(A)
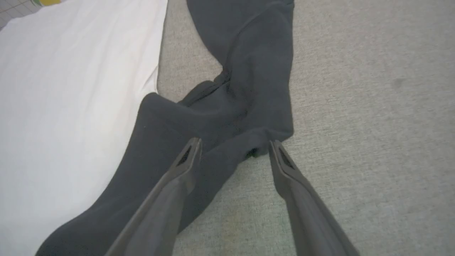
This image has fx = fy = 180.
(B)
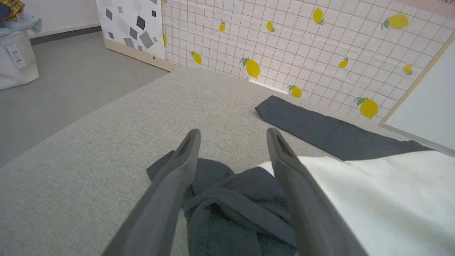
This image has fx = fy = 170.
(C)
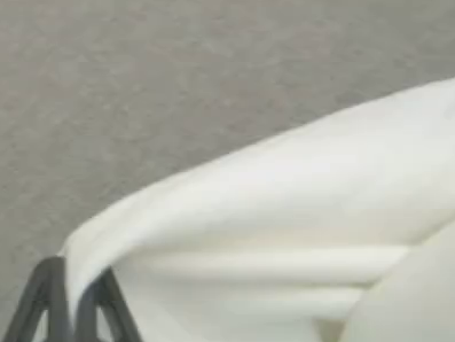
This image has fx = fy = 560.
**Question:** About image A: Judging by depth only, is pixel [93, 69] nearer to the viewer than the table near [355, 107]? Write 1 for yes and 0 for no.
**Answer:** 0

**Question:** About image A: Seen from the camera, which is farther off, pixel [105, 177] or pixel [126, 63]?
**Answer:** pixel [126, 63]

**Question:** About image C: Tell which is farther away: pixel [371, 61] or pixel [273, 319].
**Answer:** pixel [371, 61]

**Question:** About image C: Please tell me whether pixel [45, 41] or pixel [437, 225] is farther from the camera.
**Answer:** pixel [45, 41]

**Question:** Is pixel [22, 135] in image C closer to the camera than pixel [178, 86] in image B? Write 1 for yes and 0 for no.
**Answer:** 1

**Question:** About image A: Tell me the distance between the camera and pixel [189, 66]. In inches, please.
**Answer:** roughly 7.4 in

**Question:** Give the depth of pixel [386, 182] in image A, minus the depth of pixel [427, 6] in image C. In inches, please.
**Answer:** -2.5 in

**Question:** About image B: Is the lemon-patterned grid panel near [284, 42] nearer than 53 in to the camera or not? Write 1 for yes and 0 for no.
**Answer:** 1

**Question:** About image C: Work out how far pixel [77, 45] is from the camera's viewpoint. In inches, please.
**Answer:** roughly 7.6 in

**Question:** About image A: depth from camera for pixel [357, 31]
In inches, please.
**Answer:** roughly 7.0 in

